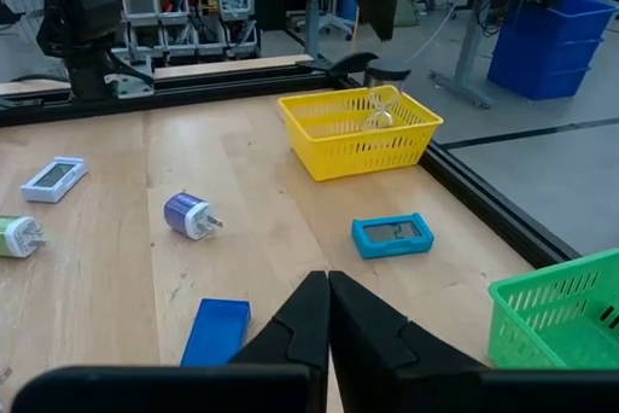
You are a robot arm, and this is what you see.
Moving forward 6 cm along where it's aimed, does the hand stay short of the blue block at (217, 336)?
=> Yes.
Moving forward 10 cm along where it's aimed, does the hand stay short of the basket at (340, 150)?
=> Yes.
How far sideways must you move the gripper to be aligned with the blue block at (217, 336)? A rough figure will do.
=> I'd say 6 cm left.
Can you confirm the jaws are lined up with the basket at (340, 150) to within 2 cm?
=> No.
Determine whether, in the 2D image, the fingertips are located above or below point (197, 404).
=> In the 2D image, the fingertips are above point (197, 404).
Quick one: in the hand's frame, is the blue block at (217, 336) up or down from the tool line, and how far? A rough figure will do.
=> Shift 10 cm down.
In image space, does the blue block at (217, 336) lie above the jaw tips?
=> No.
